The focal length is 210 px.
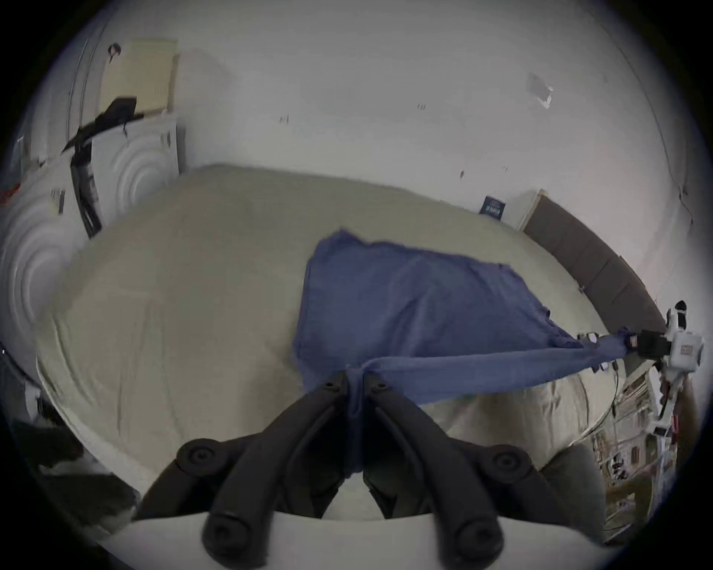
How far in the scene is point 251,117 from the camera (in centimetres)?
74.0

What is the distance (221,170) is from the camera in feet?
2.480

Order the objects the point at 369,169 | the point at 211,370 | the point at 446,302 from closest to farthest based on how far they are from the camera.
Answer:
the point at 211,370 < the point at 446,302 < the point at 369,169

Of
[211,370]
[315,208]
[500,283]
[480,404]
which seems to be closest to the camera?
[211,370]

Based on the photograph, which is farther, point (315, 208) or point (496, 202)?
point (496, 202)

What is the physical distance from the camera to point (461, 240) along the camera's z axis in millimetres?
652

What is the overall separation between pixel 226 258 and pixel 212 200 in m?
0.325

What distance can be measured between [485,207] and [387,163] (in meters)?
0.679

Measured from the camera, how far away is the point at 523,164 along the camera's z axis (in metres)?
0.885

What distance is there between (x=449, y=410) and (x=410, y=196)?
92.6cm

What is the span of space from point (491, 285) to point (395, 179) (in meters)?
0.798

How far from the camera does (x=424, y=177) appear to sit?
39.35 inches

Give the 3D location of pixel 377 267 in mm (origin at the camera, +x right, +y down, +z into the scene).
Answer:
(38, -35, 384)

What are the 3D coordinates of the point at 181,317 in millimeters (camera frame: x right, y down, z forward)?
(-263, 48, 243)

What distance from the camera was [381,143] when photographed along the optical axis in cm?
88.1

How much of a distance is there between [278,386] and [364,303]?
0.165 metres

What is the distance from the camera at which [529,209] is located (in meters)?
1.040

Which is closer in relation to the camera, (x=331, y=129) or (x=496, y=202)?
(x=331, y=129)

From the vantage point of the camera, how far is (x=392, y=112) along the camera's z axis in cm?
77.5

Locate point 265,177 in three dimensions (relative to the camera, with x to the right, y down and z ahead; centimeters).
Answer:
(-38.1, -45.2, 75.0)

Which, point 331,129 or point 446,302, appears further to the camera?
point 331,129

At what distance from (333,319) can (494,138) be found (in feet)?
4.216

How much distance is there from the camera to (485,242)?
0.707 m
